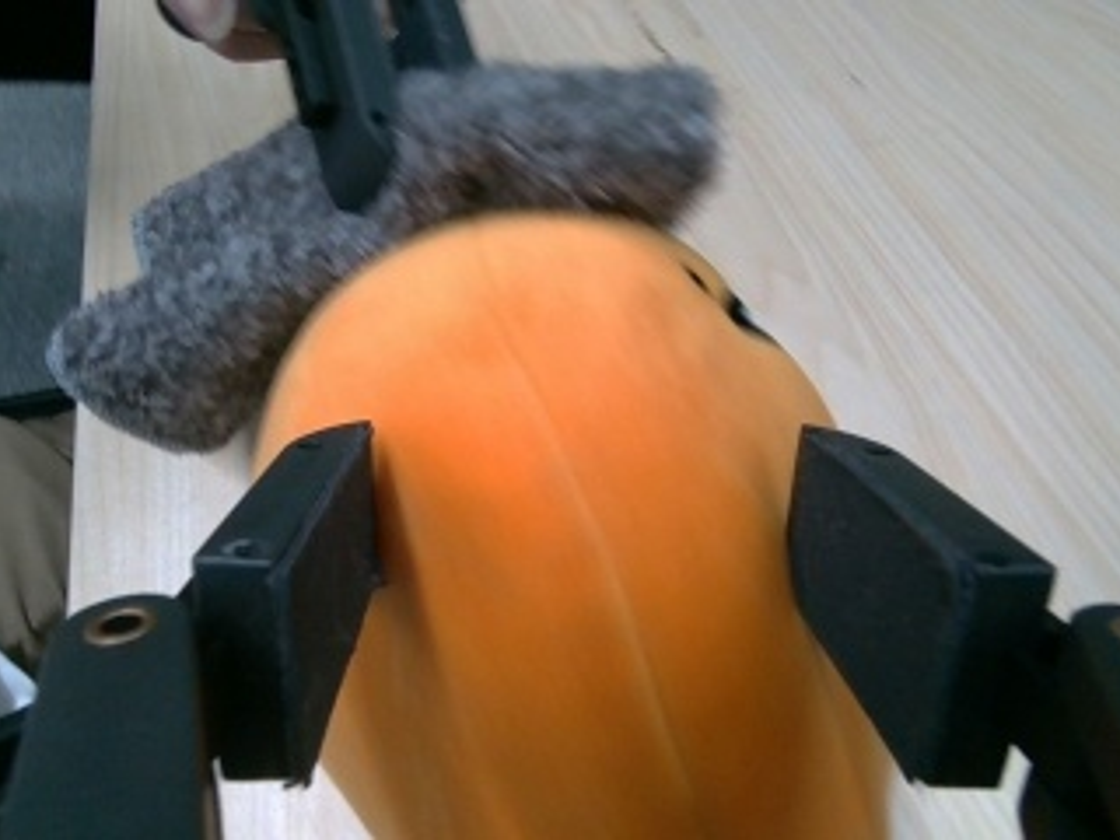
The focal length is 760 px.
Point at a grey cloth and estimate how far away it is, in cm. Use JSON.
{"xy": [519, 138], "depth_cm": 12.9}
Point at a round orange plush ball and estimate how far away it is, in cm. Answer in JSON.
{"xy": [596, 694], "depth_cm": 8.4}
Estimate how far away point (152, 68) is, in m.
0.353
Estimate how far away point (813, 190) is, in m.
0.311
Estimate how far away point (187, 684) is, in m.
0.057
